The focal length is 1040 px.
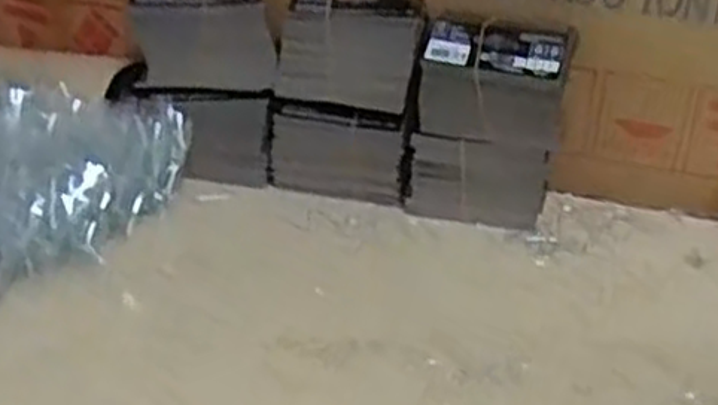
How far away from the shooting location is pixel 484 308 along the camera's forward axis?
2.218 feet

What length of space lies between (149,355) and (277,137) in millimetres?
242

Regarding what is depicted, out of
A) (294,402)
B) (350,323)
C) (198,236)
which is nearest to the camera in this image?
(294,402)

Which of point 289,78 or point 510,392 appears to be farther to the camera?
point 289,78

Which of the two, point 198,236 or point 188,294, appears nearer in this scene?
point 188,294

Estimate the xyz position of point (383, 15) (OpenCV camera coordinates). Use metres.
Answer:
(0.018, -0.135, 0.754)

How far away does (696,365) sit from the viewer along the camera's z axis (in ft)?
2.05

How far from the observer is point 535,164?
29.55 inches

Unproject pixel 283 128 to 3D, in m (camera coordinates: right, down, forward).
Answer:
(-0.057, -0.056, 0.790)

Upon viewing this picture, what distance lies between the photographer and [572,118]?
82.2cm

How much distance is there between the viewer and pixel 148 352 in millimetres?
608

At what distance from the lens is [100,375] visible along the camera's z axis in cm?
58.4

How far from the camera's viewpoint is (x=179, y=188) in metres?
0.80

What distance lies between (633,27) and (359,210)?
0.25 metres

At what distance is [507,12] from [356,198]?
0.18 metres

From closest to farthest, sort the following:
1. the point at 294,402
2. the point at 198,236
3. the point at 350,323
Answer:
the point at 294,402, the point at 350,323, the point at 198,236

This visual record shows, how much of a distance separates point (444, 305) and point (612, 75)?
0.25 meters

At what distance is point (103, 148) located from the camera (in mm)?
747

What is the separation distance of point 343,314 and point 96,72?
330mm

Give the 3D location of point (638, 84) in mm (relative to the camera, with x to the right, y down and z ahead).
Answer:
(216, -92, 800)

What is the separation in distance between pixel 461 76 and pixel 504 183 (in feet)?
0.29

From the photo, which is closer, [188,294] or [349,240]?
[188,294]

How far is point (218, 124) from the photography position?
2.663 ft
